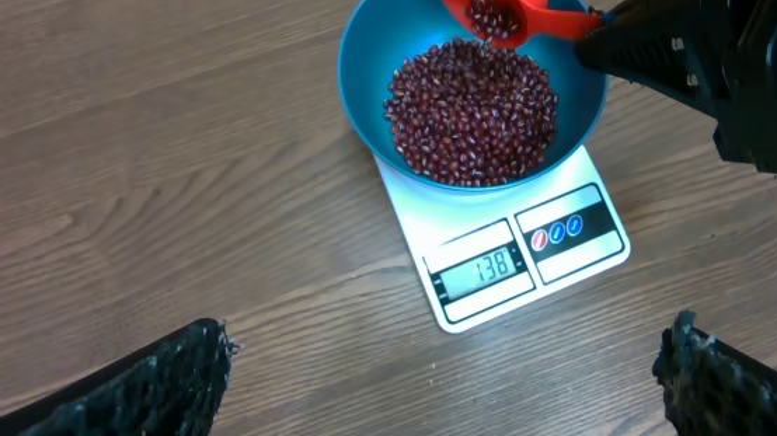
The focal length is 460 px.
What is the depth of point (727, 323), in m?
0.335
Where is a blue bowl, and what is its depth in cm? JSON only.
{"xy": [400, 21], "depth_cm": 32.4}
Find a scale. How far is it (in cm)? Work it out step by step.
Position in the image: (509, 244)
Edges: (410, 249), (597, 172)
Size in the image = √((597 − 410)² + (249 − 172)²) = 202 px
Real size ≈ 15.1 cm
Depth = focal length × real size / size in the image = 460 × 15.1 / 202 = 34.4 cm
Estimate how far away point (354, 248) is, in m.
0.350
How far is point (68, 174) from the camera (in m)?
0.367
